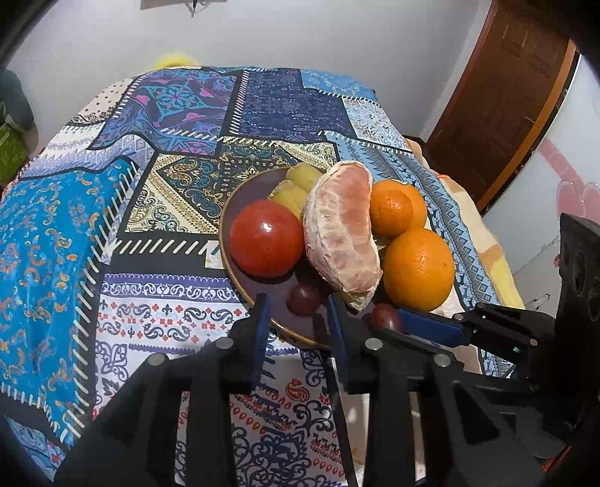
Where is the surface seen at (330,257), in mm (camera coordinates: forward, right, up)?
(126, 16, -9)

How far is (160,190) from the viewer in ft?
0.639

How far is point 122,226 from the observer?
157 millimetres

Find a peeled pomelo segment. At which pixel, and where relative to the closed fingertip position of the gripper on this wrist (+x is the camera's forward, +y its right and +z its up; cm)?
[341, 229], offset (0.4, 2.4, 4.2)

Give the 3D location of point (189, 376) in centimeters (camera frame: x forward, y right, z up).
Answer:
(6.1, -3.7, -4.5)

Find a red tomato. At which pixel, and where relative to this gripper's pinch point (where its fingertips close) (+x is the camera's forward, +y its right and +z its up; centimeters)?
(264, 238), offset (0.4, -2.1, 3.7)

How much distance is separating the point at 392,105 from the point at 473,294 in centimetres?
176.5

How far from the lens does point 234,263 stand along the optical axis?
0.479ft

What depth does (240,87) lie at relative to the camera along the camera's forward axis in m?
0.362

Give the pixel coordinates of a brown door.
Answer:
(498, 101)

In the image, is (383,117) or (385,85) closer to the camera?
(383,117)

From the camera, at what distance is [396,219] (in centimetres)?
15.3

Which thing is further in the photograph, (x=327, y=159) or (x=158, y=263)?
(x=327, y=159)

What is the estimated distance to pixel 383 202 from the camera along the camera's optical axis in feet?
0.506

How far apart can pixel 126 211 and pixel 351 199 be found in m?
0.194

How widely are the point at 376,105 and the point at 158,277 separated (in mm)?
520

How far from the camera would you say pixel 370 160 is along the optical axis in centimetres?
32.6

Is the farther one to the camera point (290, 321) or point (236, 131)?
point (236, 131)

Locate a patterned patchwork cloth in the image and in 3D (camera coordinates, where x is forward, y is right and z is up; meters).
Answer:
[150, 262], at (0.147, -0.113, -0.016)

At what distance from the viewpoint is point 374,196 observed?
159mm

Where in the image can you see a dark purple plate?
(258,290)

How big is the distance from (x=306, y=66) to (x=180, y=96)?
3.564ft
